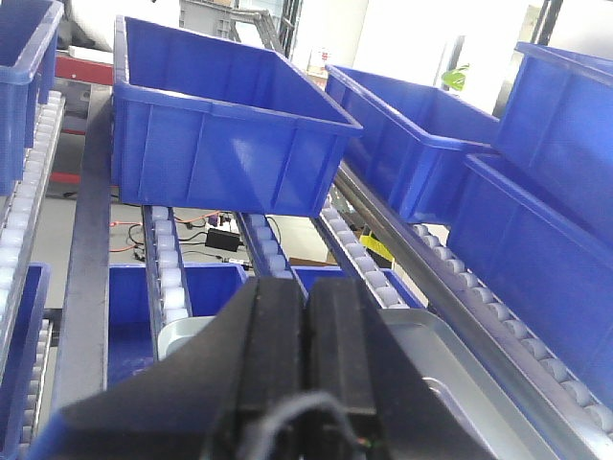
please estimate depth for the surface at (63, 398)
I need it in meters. 0.361 m.
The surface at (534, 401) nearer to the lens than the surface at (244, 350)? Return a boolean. False
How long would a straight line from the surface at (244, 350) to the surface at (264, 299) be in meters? 0.020 m.
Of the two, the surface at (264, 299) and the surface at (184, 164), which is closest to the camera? The surface at (264, 299).
